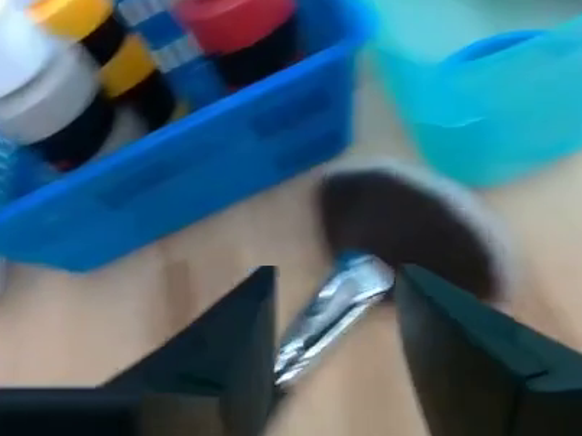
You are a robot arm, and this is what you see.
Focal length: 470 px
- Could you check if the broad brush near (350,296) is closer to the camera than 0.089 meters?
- no
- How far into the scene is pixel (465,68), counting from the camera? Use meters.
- I'd say 0.107 meters.
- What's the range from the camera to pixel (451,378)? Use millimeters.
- Looks like 82 millimeters.
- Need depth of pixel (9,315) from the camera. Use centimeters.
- Depth: 20.0 centimeters.
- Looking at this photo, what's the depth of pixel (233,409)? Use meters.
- About 0.063 meters.
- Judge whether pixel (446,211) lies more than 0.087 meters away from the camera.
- yes
